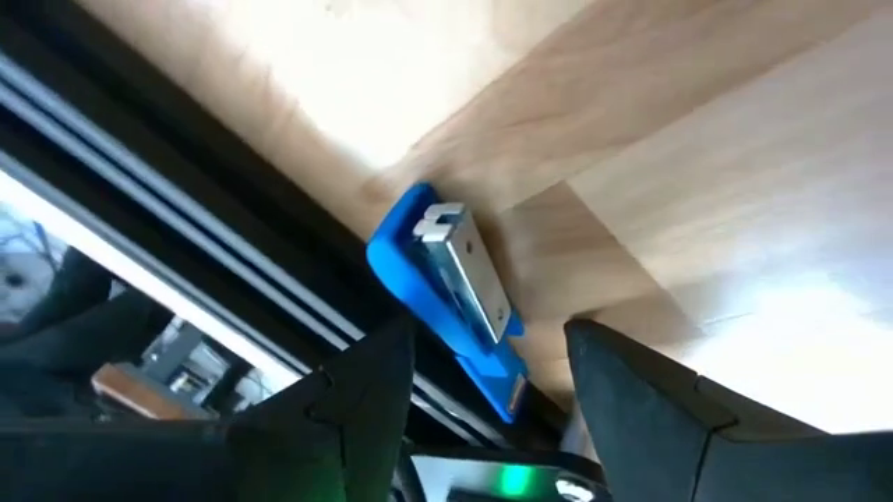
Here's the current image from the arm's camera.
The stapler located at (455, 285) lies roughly 0.024 m from the fingertips.
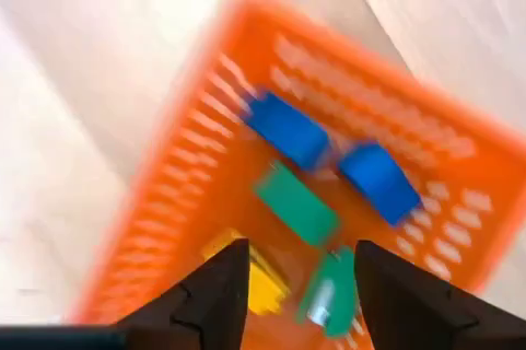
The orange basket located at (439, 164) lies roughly 0.080 m from the fingertips.
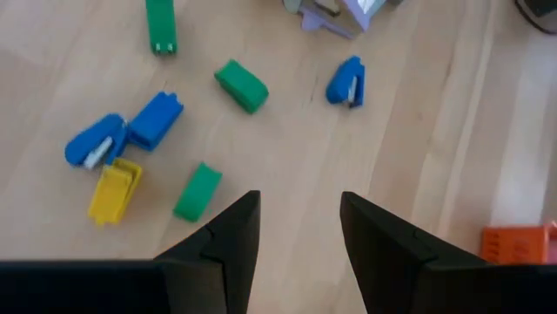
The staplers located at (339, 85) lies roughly 0.139 m from the fingertips.
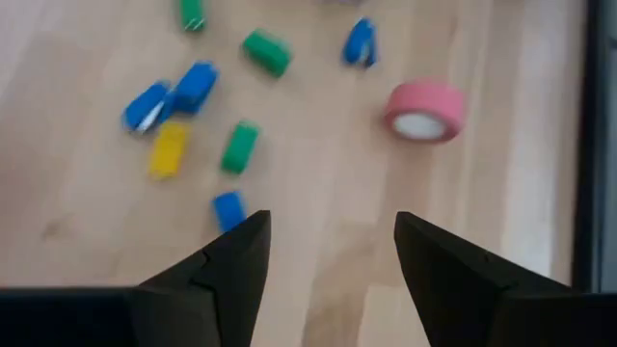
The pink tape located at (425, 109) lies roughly 0.159 m from the fingertips.
